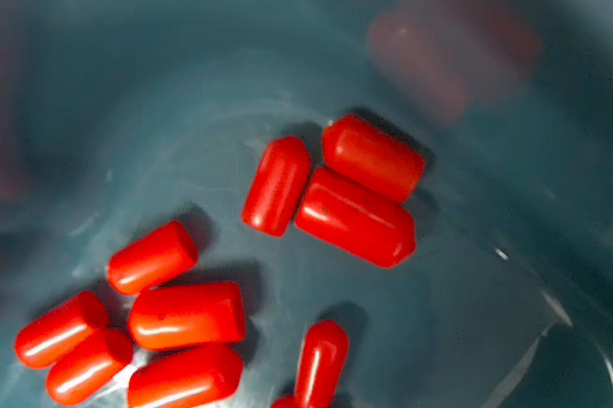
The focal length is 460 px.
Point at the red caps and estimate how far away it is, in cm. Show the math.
Position in the image: (186, 317)
Edges: (128, 322), (244, 310)
Size in pixels = √((244 - 128)² + (322 - 310)²) = 117 px
True size ≈ 2.3 cm
Depth = focal length · true size / size in pixels = 460 · 2.3 / 117 = 9.0 cm
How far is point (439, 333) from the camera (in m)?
0.104
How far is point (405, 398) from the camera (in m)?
0.108
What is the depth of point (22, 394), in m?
0.104
